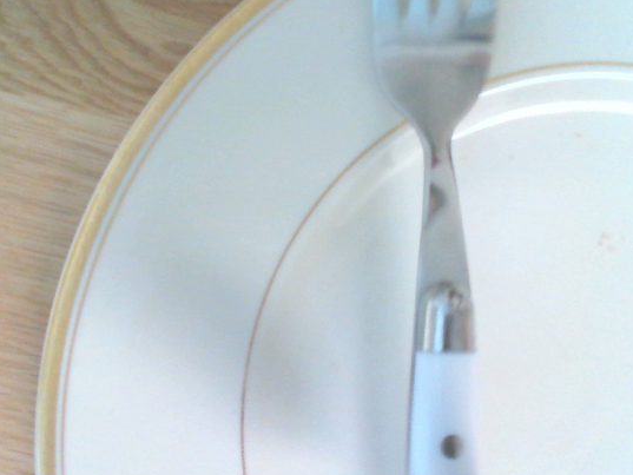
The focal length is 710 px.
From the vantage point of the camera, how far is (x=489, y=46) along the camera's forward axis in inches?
6.62

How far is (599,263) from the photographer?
18.1 centimetres

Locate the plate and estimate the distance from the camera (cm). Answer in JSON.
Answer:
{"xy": [195, 295], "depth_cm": 16.4}

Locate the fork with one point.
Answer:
(439, 236)

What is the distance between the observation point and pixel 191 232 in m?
0.163

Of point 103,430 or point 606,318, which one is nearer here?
point 103,430

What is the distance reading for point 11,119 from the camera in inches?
7.26

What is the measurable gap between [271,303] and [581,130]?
0.088 m

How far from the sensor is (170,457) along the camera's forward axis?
0.162 meters

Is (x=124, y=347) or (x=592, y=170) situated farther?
(x=592, y=170)

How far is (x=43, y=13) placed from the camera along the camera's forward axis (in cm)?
18.6

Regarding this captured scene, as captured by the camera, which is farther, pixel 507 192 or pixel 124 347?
pixel 507 192

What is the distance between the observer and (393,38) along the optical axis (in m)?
0.166

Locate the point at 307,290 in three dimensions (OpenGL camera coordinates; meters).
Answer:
(-0.002, -0.013, -0.173)

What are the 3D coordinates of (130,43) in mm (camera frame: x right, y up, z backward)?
(-49, 51, -186)

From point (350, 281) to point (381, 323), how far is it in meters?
0.013

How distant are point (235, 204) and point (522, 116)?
0.075m

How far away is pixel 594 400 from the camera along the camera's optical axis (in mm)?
180

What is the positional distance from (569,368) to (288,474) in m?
0.074
